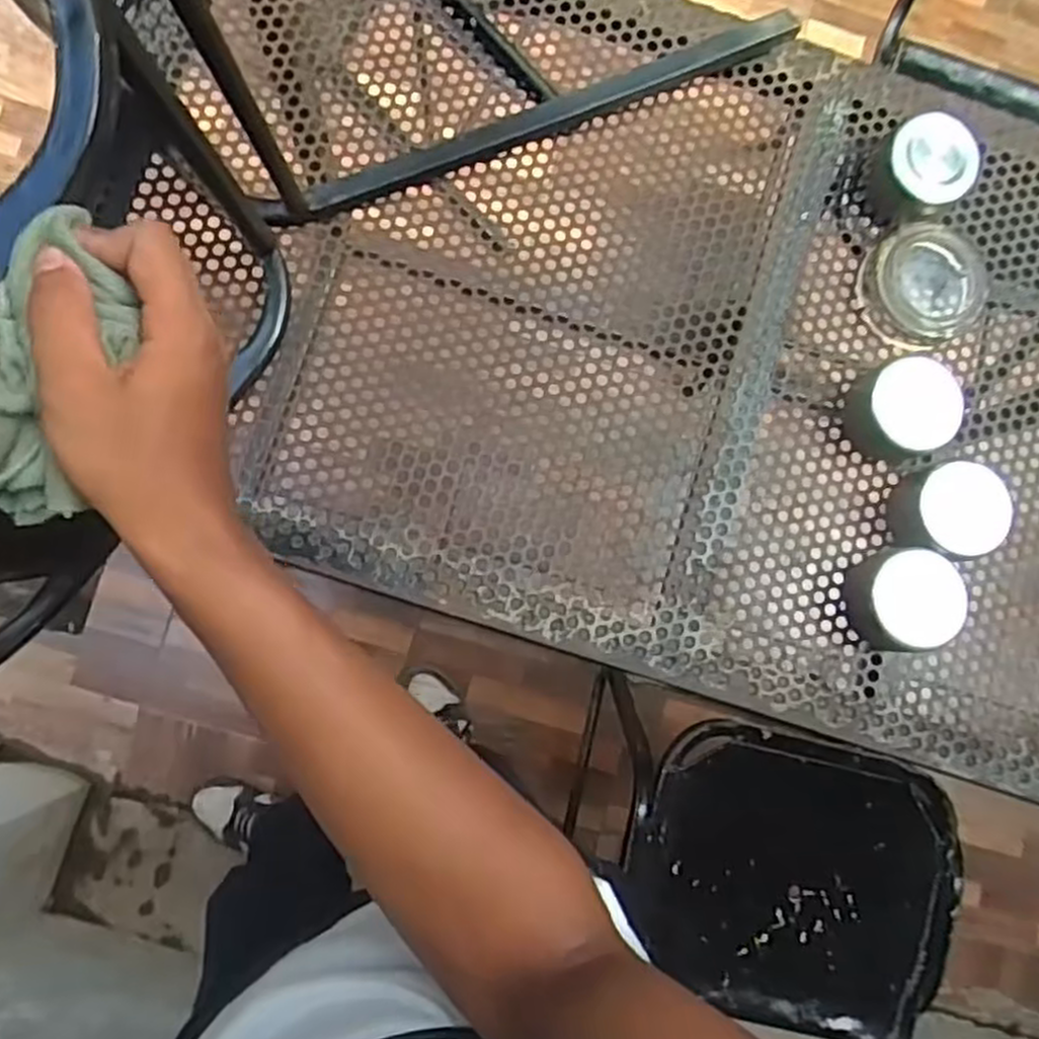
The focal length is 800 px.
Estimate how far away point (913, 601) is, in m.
0.608
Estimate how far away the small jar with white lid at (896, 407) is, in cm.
65.3
